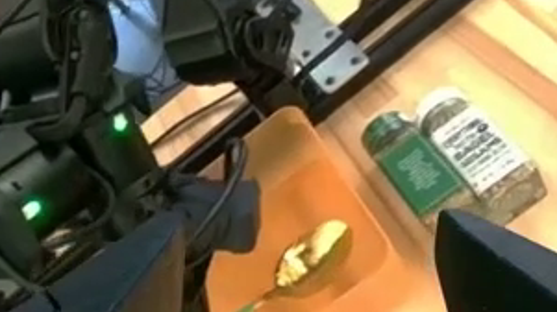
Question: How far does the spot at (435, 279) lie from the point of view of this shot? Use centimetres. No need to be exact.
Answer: 45 cm

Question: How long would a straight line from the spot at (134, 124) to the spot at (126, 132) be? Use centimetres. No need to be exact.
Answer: 1 cm

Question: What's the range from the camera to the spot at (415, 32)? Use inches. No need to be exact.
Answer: 22 in

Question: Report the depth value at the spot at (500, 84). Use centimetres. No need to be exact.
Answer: 50 cm

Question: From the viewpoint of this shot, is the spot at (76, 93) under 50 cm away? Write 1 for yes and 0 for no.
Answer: 1

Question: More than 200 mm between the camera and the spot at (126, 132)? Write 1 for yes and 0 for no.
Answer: 1

